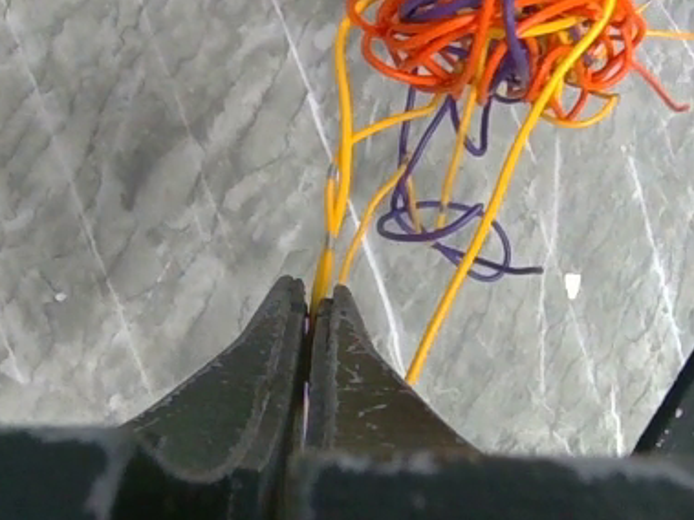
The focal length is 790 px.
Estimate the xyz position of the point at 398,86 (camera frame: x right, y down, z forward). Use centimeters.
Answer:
(1.7, -5.7, 25.5)

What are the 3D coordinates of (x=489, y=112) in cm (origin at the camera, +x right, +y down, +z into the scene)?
(5.0, -5.1, 27.3)

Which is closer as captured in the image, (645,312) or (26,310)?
(26,310)

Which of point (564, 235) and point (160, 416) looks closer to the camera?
point (160, 416)

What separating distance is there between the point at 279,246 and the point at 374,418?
6.15 inches

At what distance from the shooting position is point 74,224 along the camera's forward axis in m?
0.21

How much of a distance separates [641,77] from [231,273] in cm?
19.0

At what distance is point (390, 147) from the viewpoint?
25.6 centimetres

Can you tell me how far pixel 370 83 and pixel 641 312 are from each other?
0.15 metres

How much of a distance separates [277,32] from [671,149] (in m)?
0.18

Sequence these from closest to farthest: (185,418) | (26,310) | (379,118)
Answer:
(185,418), (26,310), (379,118)

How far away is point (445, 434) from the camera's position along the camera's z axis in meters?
0.08

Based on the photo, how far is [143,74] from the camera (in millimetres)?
214

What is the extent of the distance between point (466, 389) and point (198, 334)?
100mm

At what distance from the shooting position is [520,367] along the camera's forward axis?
0.29 meters

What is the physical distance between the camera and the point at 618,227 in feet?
1.02

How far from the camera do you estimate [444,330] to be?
271mm

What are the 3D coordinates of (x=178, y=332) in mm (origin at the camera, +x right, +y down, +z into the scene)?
(-47, 20, 224)

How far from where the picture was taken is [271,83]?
233 mm

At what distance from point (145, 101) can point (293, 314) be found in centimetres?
11.6

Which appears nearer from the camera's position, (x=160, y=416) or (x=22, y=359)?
(x=160, y=416)

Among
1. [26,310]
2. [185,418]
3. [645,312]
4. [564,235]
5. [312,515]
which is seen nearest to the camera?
[312,515]

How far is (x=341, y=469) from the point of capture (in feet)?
0.11
